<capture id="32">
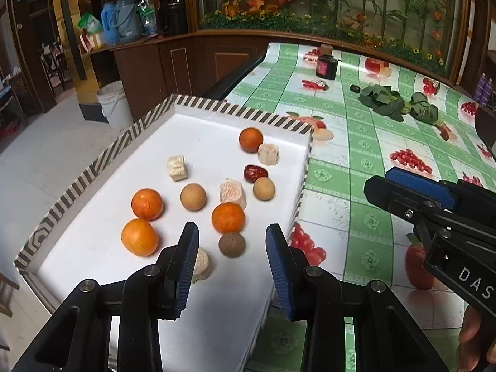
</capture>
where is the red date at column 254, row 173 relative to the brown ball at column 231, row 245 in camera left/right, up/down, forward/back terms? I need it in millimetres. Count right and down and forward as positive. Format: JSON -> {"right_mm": 26, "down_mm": -62, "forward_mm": 62}
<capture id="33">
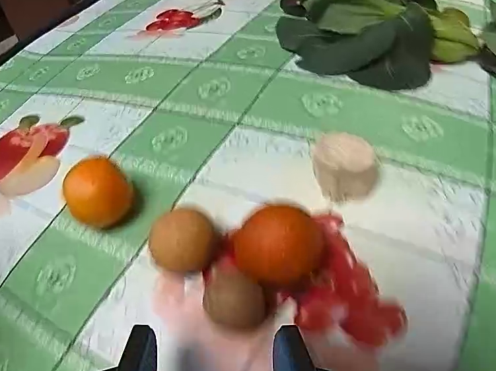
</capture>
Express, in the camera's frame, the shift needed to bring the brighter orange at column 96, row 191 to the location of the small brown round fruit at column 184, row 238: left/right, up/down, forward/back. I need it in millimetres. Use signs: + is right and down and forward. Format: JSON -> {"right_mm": 40, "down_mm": 21, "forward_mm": -23}
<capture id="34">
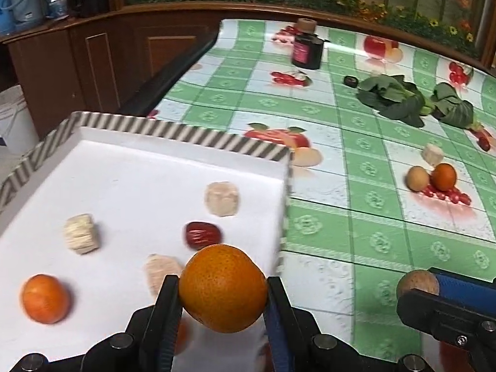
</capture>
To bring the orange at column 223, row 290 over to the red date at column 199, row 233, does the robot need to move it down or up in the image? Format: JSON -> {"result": "up"}
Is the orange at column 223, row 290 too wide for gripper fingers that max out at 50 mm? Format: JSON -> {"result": false}
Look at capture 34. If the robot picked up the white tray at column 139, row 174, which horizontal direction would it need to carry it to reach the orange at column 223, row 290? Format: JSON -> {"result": "right"}
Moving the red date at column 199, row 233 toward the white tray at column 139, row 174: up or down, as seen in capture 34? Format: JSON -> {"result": "up"}
